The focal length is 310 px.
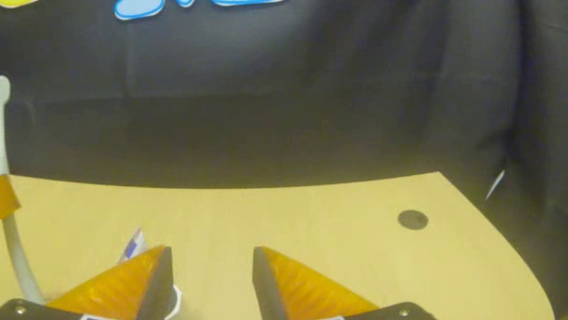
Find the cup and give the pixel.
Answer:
(175, 305)

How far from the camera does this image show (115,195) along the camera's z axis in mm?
488

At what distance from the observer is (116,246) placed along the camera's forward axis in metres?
0.37

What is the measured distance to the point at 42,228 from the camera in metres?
0.37

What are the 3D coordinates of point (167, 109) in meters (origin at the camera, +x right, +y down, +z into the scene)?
(-0.221, -0.108, 0.534)

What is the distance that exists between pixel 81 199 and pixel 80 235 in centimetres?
11.2

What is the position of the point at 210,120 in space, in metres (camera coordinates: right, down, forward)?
(-0.138, -0.084, 0.547)

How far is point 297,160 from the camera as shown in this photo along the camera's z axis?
595mm

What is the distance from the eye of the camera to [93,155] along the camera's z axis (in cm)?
57.2

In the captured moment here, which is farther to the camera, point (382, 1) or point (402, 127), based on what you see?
point (402, 127)

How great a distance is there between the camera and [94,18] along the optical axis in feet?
1.45

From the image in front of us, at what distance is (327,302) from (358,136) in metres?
0.51

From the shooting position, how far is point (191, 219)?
455 millimetres

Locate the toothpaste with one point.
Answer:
(131, 246)

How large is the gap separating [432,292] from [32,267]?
536mm

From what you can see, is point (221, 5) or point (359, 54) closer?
point (221, 5)

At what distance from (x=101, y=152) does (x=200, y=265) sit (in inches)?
15.56

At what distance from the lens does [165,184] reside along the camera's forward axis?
60.8 centimetres
